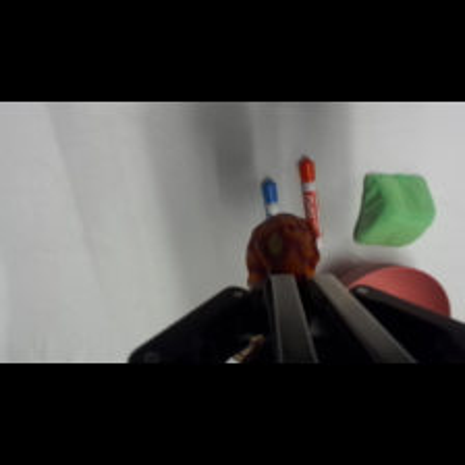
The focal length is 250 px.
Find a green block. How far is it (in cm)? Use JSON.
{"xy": [393, 208], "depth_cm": 31.2}
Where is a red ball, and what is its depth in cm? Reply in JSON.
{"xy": [281, 250], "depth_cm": 13.5}
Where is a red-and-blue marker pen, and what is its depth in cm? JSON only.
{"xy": [308, 200], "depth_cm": 33.4}
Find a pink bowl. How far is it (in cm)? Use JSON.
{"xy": [399, 283], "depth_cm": 36.6}
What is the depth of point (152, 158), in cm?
31.9
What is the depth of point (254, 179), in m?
0.335
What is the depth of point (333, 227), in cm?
35.8
